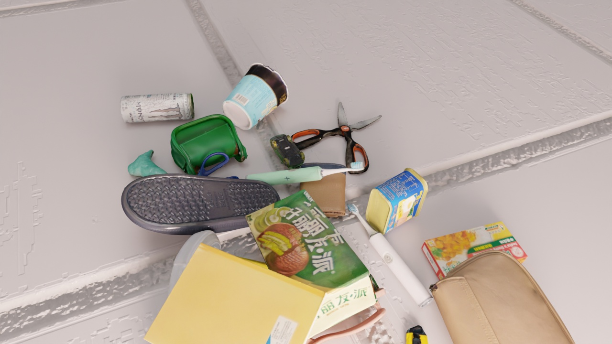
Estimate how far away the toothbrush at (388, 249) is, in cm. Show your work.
Opposite edges: (347, 204), (427, 304)
True size across the view ~ 21.6 cm
Size in the image = sqrt((427 - 347)**2 + (304 - 204)**2) = 128 px
Focal length ~ 440 px
Distance from the camera = focal length * true size / size in the image = 440 * 21.6 / 128 = 74.2 cm
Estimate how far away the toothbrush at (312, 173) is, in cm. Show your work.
Opposite edges: (247, 179), (364, 165)
True size across the view ~ 21.7 cm
Size in the image = sqrt((364 - 247)**2 + (179 - 165)**2) = 118 px
Distance from the camera = focal length * true size / size in the image = 440 * 21.7 / 118 = 80.9 cm
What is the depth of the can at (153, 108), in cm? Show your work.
Opposite edges: (120, 109), (193, 105)
True size across the view ~ 15.8 cm
Size in the image = sqrt((193 - 120)**2 + (109 - 105)**2) = 73 px
Distance from the camera = focal length * true size / size in the image = 440 * 15.8 / 73 = 95.2 cm
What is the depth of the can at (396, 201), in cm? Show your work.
Opposite edges: (366, 220), (427, 183)
True size across the view ~ 12.4 cm
Size in the image = sqrt((427 - 366)**2 + (220 - 183)**2) = 71 px
Distance from the camera = focal length * true size / size in the image = 440 * 12.4 / 71 = 76.8 cm
